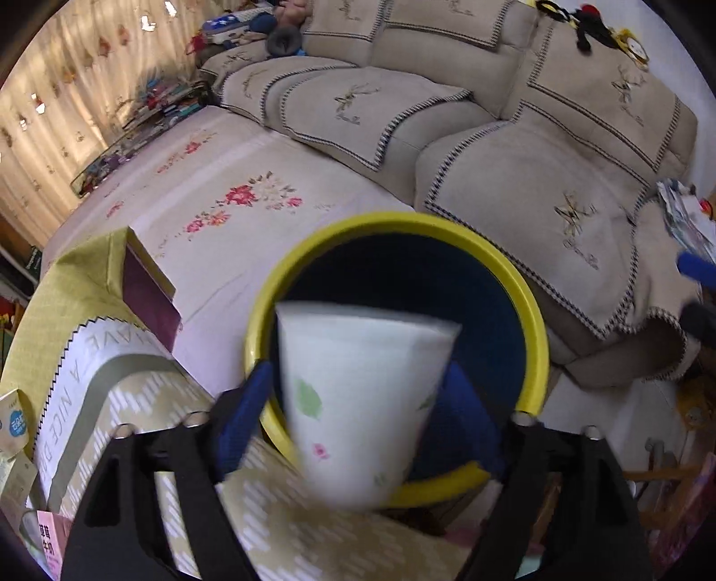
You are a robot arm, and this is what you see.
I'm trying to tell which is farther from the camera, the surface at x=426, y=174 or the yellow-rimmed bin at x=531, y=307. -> the surface at x=426, y=174
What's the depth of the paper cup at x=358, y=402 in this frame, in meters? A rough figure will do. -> 0.10 m
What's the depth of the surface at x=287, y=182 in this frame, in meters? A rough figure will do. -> 0.94 m
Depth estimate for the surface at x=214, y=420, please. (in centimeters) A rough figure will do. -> 7 cm
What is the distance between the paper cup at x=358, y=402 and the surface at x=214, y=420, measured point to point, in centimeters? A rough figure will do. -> 5 cm
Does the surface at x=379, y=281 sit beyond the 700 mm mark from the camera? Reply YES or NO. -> NO
